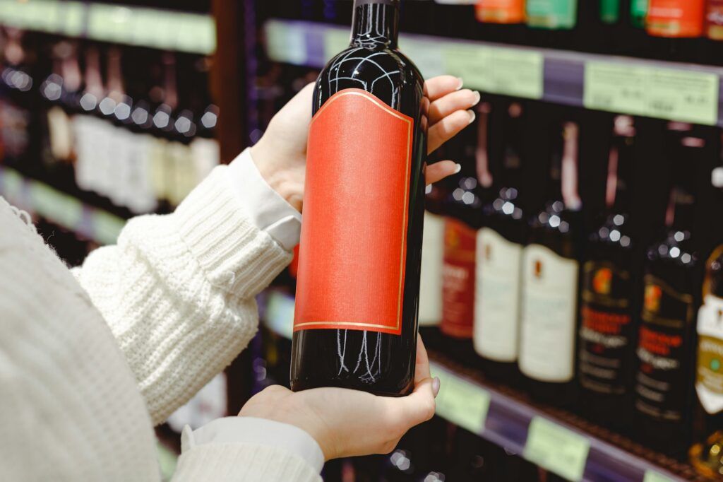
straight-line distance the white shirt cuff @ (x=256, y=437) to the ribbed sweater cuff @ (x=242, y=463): 1 inch
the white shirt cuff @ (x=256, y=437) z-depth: 28 inches
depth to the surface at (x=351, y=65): 32 inches
